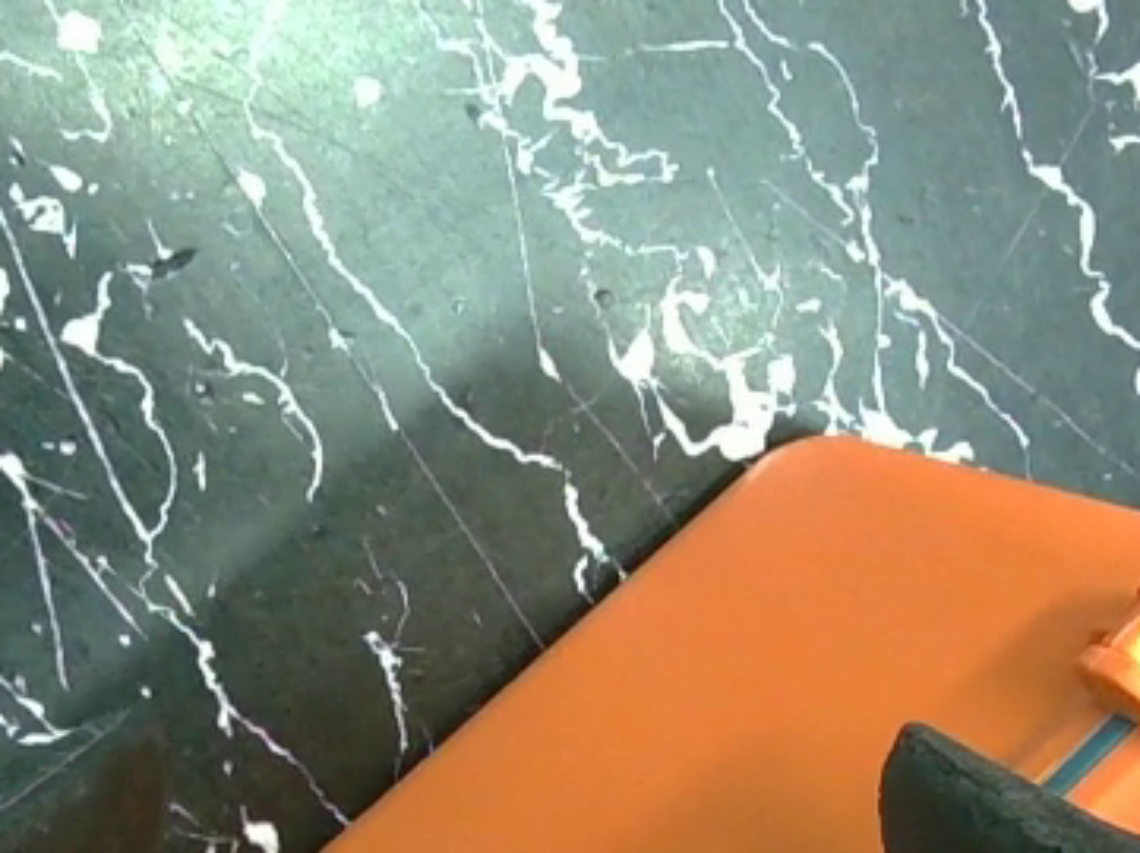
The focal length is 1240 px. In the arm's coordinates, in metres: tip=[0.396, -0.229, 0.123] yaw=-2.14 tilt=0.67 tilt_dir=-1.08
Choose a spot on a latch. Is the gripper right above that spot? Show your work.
Latch: at (1128, 668)
Spot straight below the gripper: (332, 537)
Offset right in the picture ≈ 0.069 m
Offset up in the picture ≈ 0.010 m, ignoring height (the point only appears below the landing spot because of the viewpoint)
Picture right, in the arm's axes = (cos(yaw), sin(yaw)) = (cos(-2.14), sin(-2.14)) = (-0.539, -0.842)
Picture up, in the arm's axes = (-sin(yaw), cos(yaw)) = (0.842, -0.539)
Move = offset right × picture right + offset up × picture up = 0.069 × (-0.539, -0.842) + 0.010 × (0.842, -0.539) = (-0.029, -0.063) m
Goal = tip + move = (0.396, -0.229) + (-0.029, -0.063) = (0.367, -0.292) m
Length of the move = √((-0.029)² + (-0.063)²) = 0.069 m
Lined up (within 0.02 m)? 0.069 ≥ 0.02, so no
